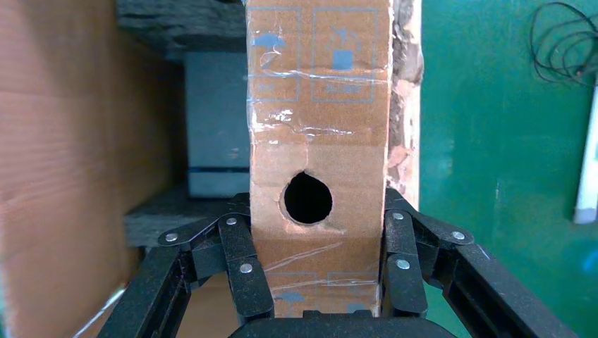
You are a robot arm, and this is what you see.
Question: how far away is the surface at (438, 32) from the surface at (566, 205)
Answer: I get 299 millimetres.

Question: Give me the depth of the surface at (536, 182).
Answer: Roughly 413 millimetres.

Question: how far away is the surface at (529, 135) from the camera in this shot
Answer: 398 millimetres or so.

Question: Does the surface at (527, 47) lie beyond 300 millimetres of the camera?
Answer: Yes.

Question: Need depth of the surface at (438, 32) from the camera.
Answer: It's about 370 millimetres away.

